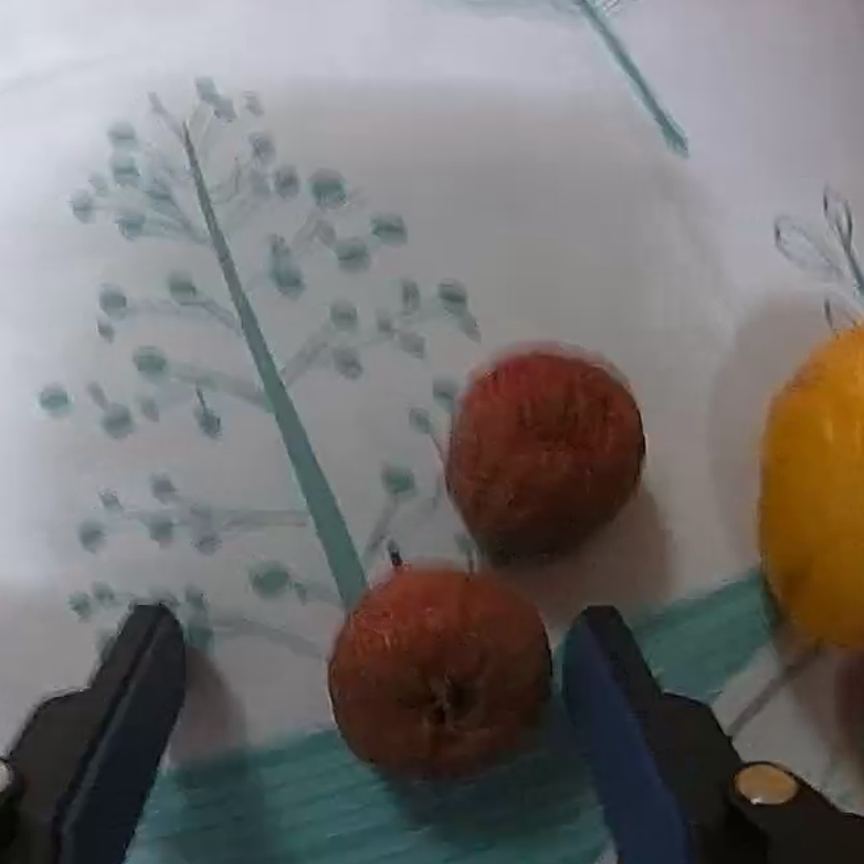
Q1. What's the actual width across the brown lychee at column 438, row 671? Measure in mm. Digits only.
A1. 30

Q2. What's the camera's distance to the brown lychee at column 438, row 671? Measure in mm. Digits only.
A2. 101

